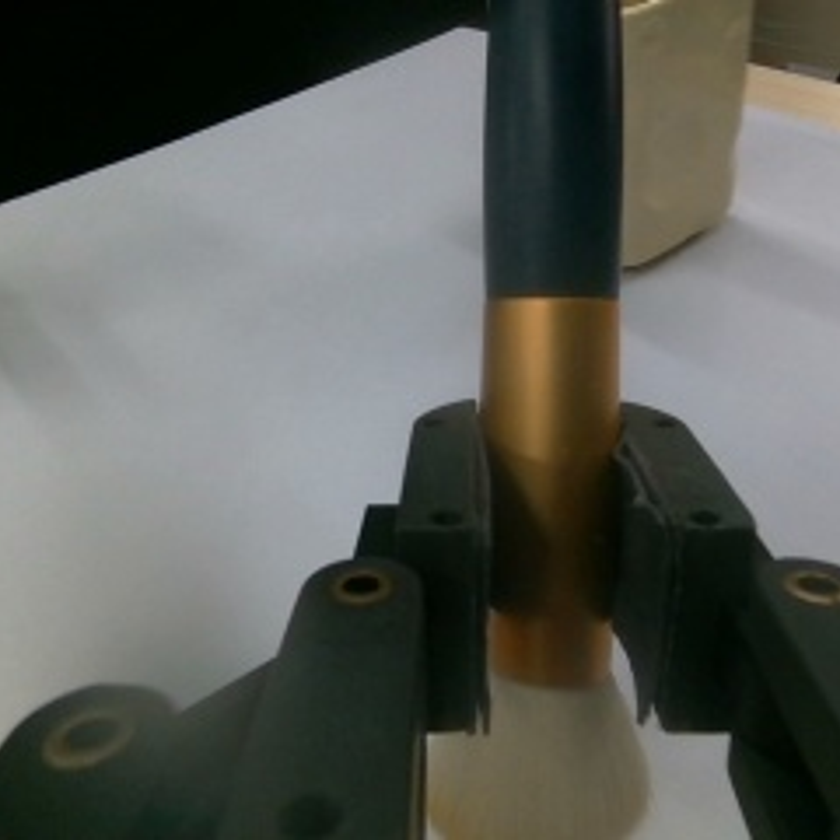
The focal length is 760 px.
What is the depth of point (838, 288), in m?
0.302
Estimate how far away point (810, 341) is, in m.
0.282
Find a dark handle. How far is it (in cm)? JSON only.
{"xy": [551, 148], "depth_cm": 7.5}
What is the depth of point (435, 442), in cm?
8.2
